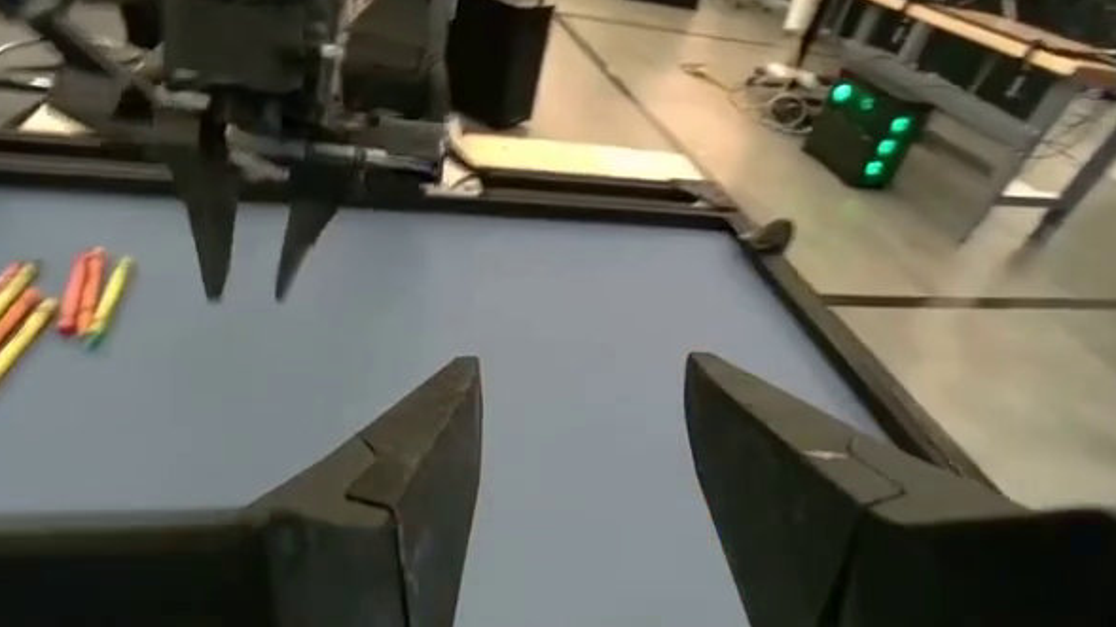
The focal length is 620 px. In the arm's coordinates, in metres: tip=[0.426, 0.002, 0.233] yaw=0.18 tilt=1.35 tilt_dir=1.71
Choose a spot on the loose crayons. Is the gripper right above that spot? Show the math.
Loose crayons: pixel (29, 319)
Where the gripper would land: below the picture
Gap right in the picture ~ -0.292 m
Gap up in the picture ~ 0.231 m
Picture right, in the arm's axes = (cos(yaw), sin(yaw)) = (cos(0.18), sin(0.18)) = (0.984, 0.179)
Picture up, in the arm's axes = (-sin(yaw), cos(yaw)) = (-0.179, 0.984)
Move = gap right * picture right + gap up * picture up = -0.292 * (0.984, 0.179) + 0.231 * (-0.179, 0.984) = (-0.329, 0.175) m
Target = tip + move = (0.426, 0.002) + (-0.329, 0.175) = (0.097, 0.177) m
Length of the move = sqrt((-0.329)**2 + 0.175**2) = 0.373 m
Lined up (within 0.02 m)? 0.373 >= 0.02, so no
